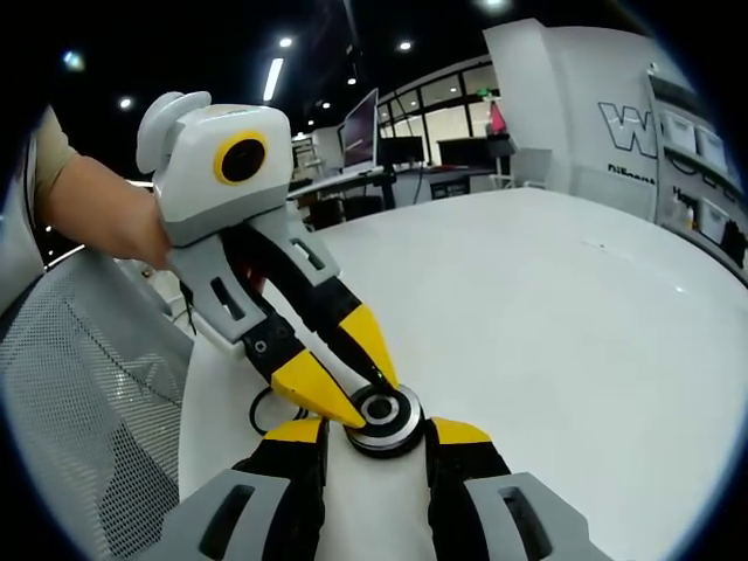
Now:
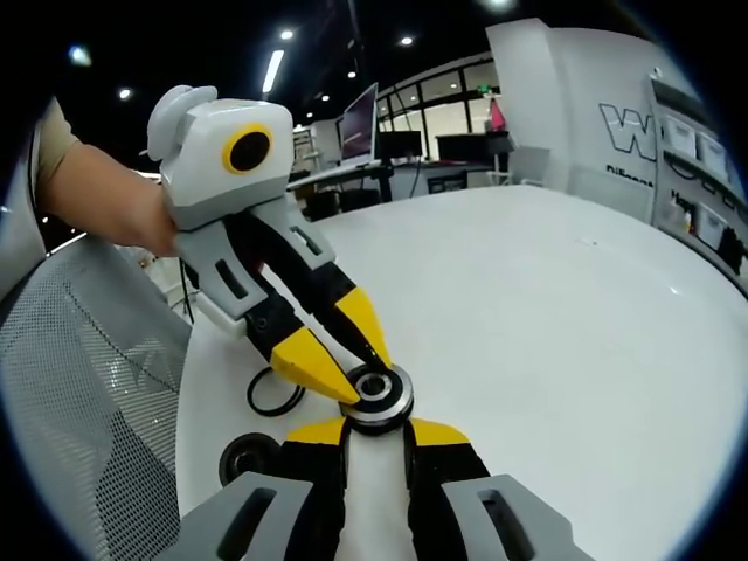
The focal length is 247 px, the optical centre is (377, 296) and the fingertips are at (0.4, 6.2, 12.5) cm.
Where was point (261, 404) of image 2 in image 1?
[263, 425]
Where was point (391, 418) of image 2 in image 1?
[399, 442]
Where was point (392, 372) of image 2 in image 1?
[399, 393]
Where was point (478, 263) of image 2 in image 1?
[485, 271]
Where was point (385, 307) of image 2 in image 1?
[391, 321]
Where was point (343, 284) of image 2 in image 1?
[347, 301]
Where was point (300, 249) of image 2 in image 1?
[302, 263]
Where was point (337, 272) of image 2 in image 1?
[340, 288]
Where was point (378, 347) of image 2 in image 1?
[384, 369]
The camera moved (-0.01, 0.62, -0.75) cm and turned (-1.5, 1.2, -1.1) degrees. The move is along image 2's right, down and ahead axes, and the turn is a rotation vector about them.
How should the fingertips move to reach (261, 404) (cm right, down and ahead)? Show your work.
Match in image 1: (263, 425)
Lens distortion: too large to triangulate
Depth: about 14.3 cm
Right of the camera: about -7.9 cm
Down from the camera: about 7.4 cm
From the fingertips = (right, down, depth) - fingertips = (-7.9, 7.4, 14.3) - (0.4, 6.2, 12.5) = (-8.3, 1.2, 1.8) cm
If I closed now, would that point be between the fingertips? no
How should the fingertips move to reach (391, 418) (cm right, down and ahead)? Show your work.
Match in image 1: (399, 442)
Lens distortion: too large to triangulate
Depth: about 11.4 cm
Right of the camera: about 0.7 cm
Down from the camera: about 6.2 cm
From the fingertips = (right, down, depth) - fingertips = (0.7, 6.2, 11.4) - (0.4, 6.2, 12.5) = (0.3, 0.0, -1.1) cm
If I closed now, would that point be between the fingertips? yes
